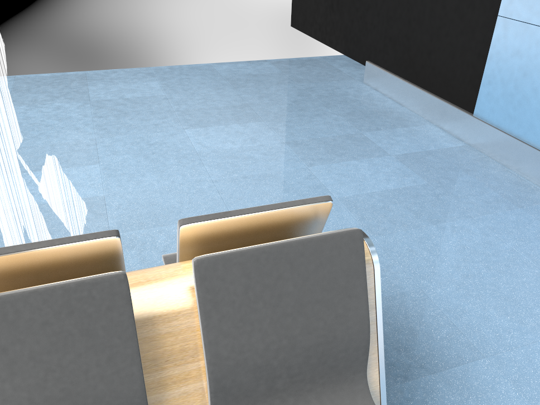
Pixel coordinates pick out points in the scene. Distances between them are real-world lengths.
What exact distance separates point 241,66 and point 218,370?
5283 mm

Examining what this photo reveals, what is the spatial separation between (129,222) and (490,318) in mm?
2075

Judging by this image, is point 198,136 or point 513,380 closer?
point 513,380

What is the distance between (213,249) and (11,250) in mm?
561

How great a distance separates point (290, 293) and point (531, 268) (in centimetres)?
198

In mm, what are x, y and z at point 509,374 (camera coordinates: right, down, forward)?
(1019, 731, 2097)

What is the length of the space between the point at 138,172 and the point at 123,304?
98.6 inches

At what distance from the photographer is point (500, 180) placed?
3.66m

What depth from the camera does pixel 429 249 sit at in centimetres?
287

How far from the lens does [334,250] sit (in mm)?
1387

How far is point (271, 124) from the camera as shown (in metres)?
4.50

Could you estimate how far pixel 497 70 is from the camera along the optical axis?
151 inches

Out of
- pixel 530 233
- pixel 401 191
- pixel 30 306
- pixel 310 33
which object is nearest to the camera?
pixel 30 306

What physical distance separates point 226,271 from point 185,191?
2164 millimetres

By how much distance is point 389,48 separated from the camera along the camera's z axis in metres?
5.76

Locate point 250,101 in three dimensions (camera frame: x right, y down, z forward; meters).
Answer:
(-0.19, -1.02, 5.01)

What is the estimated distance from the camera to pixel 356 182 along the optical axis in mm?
3564

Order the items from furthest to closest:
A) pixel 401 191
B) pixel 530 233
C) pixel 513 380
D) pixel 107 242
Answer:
1. pixel 401 191
2. pixel 530 233
3. pixel 513 380
4. pixel 107 242

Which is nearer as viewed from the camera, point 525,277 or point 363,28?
point 525,277

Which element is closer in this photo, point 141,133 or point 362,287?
point 362,287

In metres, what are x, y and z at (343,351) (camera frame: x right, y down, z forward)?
(0.22, 0.44, 1.45)

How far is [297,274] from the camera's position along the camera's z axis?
1.36 m

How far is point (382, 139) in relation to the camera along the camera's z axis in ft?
14.0
